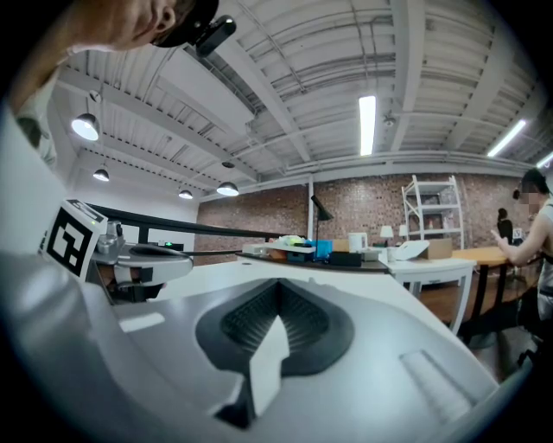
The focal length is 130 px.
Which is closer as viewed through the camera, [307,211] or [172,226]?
[172,226]

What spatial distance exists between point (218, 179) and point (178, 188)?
184.4cm

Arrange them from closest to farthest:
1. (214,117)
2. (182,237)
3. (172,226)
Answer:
1. (172,226)
2. (214,117)
3. (182,237)

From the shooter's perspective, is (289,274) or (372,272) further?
(372,272)

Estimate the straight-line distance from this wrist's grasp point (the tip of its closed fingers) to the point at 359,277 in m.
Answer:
0.53

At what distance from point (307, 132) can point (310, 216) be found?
180.5cm

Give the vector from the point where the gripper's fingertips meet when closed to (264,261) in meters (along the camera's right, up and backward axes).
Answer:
(-0.107, -0.315, -0.884)

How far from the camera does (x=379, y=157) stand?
2.16 meters

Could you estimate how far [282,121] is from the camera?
1.81 m

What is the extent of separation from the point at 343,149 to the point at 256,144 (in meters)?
1.94

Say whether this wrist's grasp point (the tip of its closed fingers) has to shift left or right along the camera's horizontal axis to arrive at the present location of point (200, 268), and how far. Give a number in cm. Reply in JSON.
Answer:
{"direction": "left", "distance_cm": 35.5}

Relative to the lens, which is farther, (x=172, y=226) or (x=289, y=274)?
(x=172, y=226)

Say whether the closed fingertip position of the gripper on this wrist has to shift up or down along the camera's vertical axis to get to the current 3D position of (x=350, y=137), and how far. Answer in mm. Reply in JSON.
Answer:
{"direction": "up", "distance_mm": 1617}

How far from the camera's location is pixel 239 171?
3.44 metres

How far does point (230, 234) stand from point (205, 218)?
16.343 feet

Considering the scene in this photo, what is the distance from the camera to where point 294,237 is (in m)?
1.05

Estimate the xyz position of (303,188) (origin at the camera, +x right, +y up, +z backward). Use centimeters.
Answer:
(64.3, 71.1, -333.9)

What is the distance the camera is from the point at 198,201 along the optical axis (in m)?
5.25

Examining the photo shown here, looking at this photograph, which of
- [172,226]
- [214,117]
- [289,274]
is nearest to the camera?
[289,274]

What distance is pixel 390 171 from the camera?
2.29 m

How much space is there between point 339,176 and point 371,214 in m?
1.13

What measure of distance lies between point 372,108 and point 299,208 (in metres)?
2.55

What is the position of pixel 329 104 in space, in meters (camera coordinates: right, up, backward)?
(0.795, 1.751, -1.605)

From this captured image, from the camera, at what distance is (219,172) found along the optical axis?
3984mm

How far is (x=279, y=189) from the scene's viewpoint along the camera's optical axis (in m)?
3.71

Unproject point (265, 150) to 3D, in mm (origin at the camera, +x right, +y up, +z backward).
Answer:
(-294, 1394, -2645)

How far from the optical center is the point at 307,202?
126.76 inches
